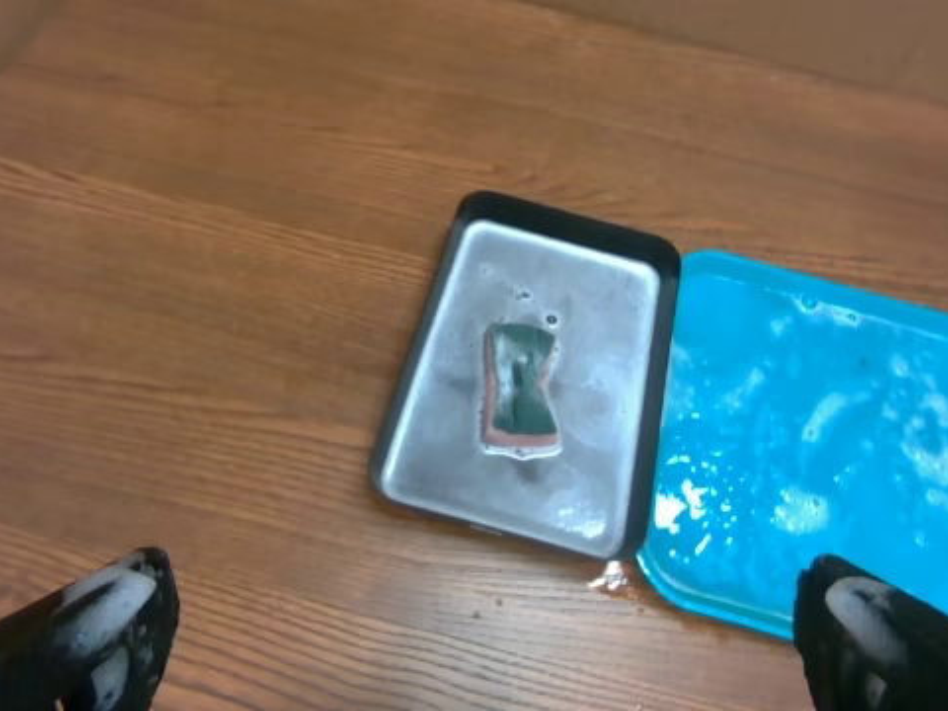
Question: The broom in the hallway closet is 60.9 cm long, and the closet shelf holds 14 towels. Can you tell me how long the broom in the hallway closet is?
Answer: The broom in the hallway closet is 60.9 cm long.

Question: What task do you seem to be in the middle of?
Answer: Washing trays with a sponge.

Question: if the hand moves 6.3 inches straight ahead, does it still fall short of the green sponge at pixel x=522, y=386
Answer: Yes.

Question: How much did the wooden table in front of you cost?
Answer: I can't tell what the table cost from a photo.

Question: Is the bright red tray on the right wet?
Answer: The tray on the right is wet, but it's bright blue rather than red.

Question: Camera view: the green sponge at pixel x=522, y=386 left or right of the gripper?
Answer: Right.

